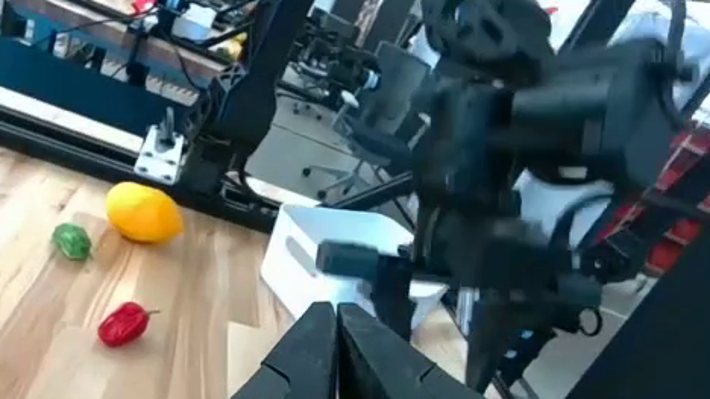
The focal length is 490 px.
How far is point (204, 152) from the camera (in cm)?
60.1
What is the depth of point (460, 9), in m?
0.304
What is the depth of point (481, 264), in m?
0.287
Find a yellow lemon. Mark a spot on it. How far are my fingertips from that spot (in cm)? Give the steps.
Where the fingertips would meet: at (339, 328), depth ≈ 11.0 cm
Yellow lemon: at (144, 216), depth ≈ 48.0 cm
Ahead = object depth - fingertip depth = 48.0 - 11.0 = 37.0 cm
Right of the fingertips ≈ -15.6 cm
Down from the fingertips ≈ -4.5 cm
Total distance = √(ahead² + right² + down²) = √(37.0² + (-15.6)² + (-4.5)²) = 40.4 cm
